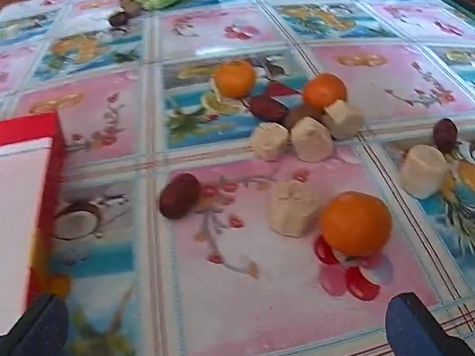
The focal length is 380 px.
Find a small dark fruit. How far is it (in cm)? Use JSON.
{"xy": [445, 133], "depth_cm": 22.8}
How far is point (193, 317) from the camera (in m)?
0.162
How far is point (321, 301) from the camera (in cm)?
16.3
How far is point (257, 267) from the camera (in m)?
0.179
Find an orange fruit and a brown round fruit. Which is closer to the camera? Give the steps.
Orange fruit: at (357, 224), depth ~ 16.3 cm
Brown round fruit: at (184, 191), depth ~ 19.9 cm
Compare the depths: 16.3 < 19.9
Answer: orange fruit
